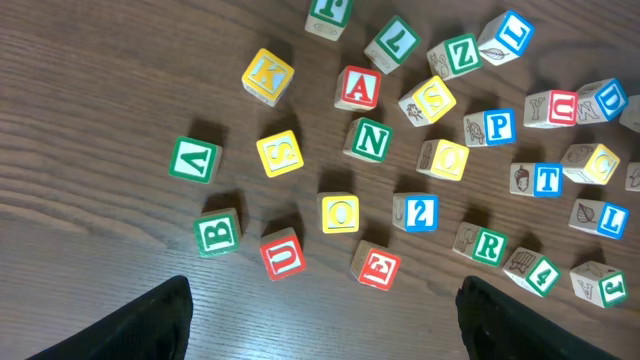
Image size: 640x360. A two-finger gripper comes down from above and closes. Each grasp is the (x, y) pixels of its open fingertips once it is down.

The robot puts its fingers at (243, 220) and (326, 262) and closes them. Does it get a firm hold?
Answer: No

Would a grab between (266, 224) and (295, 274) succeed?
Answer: Yes

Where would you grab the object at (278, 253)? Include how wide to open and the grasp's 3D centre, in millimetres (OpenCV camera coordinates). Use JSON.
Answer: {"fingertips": [[252, 260], [310, 238]], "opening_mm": 52, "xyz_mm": [-35, 59, 279]}

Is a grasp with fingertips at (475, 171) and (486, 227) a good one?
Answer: No

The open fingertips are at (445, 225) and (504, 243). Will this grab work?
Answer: Yes

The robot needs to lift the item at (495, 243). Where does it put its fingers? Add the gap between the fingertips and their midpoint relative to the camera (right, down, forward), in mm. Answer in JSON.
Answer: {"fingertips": [[469, 264], [487, 221]], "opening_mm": 44, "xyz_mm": [150, 60, 311]}

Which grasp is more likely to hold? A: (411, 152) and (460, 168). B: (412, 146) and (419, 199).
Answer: A

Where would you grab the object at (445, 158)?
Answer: [[432, 133], [439, 185]]

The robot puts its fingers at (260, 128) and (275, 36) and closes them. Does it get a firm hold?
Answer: Yes

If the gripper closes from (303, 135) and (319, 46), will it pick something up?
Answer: No

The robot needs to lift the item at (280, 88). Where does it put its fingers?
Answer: [[240, 63], [294, 100]]

